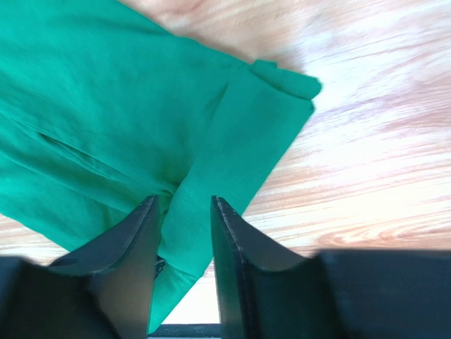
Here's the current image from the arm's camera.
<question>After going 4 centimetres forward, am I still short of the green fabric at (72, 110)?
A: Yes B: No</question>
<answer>A</answer>
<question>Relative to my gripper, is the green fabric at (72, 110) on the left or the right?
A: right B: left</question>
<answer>B</answer>
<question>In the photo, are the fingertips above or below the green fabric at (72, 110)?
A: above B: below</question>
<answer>B</answer>
